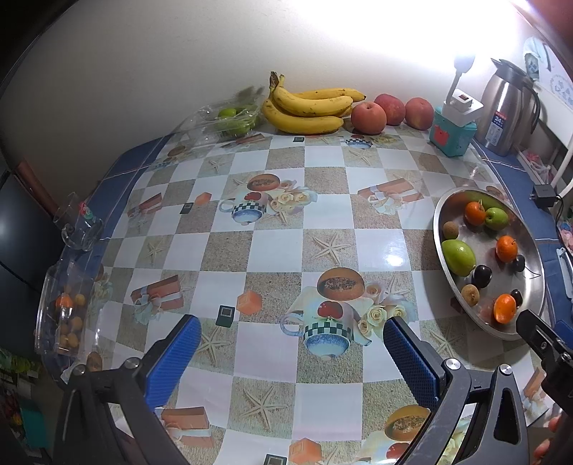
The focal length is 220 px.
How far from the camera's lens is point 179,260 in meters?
0.285

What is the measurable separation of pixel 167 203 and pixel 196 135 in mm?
207

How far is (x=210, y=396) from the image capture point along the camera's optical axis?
0.620ft

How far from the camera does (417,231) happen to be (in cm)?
26.1

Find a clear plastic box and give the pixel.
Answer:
(64, 315)

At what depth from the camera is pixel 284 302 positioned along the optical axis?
0.780 feet

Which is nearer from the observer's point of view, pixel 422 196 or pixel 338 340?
pixel 338 340

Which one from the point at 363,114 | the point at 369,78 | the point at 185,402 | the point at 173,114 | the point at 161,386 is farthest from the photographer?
the point at 173,114

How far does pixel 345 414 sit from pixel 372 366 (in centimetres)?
5.7

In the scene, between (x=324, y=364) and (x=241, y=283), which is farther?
(x=241, y=283)

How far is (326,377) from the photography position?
191mm

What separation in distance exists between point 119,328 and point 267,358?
0.230m

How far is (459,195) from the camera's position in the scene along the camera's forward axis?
0.250m

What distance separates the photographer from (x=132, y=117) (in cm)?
46.1

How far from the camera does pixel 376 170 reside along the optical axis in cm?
32.5

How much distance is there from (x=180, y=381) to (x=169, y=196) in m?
0.316

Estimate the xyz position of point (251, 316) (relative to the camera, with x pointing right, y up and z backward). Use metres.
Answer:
(-0.042, -0.071, -0.233)

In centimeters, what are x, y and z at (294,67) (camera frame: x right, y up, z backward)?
(1.1, 43.1, -38.1)
